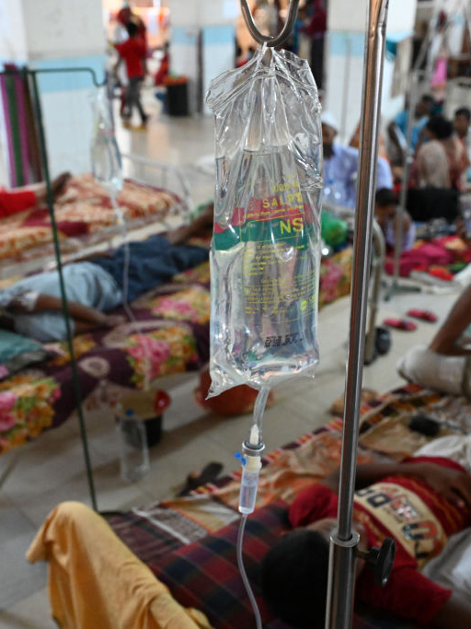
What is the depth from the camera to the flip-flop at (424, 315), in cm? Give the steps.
Edge pixels: (407, 311), (437, 319)
Physical size across the view ≈ 19.3 cm
Size in pixels = √((437 - 407)² + (319 - 311)²) = 31 px
Focal length ≈ 660 px
Depth = focal length · physical size / size in pixels = 660 · 19.3 / 31 = 410.9 cm
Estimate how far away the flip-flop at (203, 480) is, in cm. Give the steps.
Edge pixels: (178, 493), (224, 467)
Physical size across the view ≈ 20.6 cm
Size in pixels = √((224 - 178)² + (493 - 467)²) = 53 px
Depth = focal length · physical size / size in pixels = 660 · 20.6 / 53 = 256.5 cm
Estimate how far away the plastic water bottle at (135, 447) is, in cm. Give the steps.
Edge pixels: (131, 415), (136, 481)
Physical size across the view ≈ 27.2 cm
Size in pixels = √((136 - 131)² + (481 - 415)²) = 66 px
Depth = focal length · physical size / size in pixels = 660 · 27.2 / 66 = 272.0 cm
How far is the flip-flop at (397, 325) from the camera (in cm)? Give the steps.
Edge pixels: (383, 320), (416, 328)
Physical size across the view ≈ 20.4 cm
Size in pixels = √((416 - 383)² + (328 - 320)²) = 34 px
Depth = focal length · physical size / size in pixels = 660 · 20.4 / 34 = 396.0 cm
